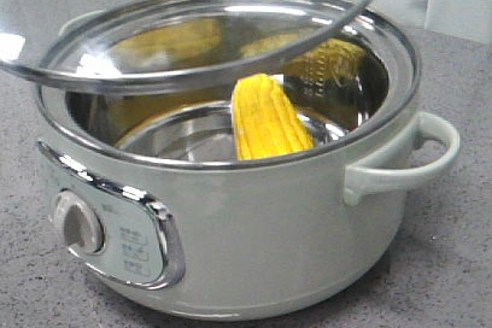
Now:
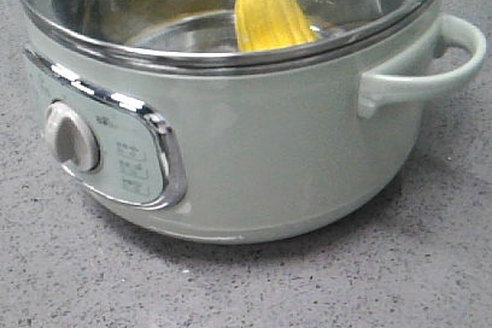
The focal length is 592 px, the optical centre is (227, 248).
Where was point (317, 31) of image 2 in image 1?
[306, 121]
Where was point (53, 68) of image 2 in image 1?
[62, 159]
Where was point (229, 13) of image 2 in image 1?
[226, 104]
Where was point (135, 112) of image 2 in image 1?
[138, 201]
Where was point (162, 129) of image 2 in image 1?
[162, 216]
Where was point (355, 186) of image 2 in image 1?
[344, 266]
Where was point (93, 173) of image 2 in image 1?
[97, 254]
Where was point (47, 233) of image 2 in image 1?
[50, 310]
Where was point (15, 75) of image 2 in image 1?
[23, 158]
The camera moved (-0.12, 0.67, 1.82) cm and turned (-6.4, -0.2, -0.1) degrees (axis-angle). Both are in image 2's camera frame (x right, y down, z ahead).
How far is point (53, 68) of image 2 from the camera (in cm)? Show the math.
Match in image 1: (62, 159)
Lens distortion: small
Corrected for the turn = (62, 159) rotated by (6.4, 0.2, 0.1) degrees = (61, 90)
Disparity in y = 90 - 68 = 22 px
Pixels from centre = 90 - 248 = -158 px
Depth = (focal length * move down - pixels from centre * move ahead) / disparity = (592 * 0.67 - (-158) * 1.82) / 22 = (396.64 - (-287.56)) / 22 = 684.2 / 22 = 31.1 cm
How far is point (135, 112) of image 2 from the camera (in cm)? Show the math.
Match in image 1: (138, 201)
Lens distortion: small
Corrected for the turn = (138, 201) rotated by (6.4, 0.2, 0.1) degrees = (139, 133)
Disparity in y = 133 - 112 = 21 px
Pixels from centre = 133 - 248 = -115 px
Depth = (focal length * move down - pixels from centre * move ahead) / disparity = (592 * 0.67 - (-115) * 1.82) / 21 = (396.64 - (-209.3)) / 21 = 605.94 / 21 = 28.9 cm
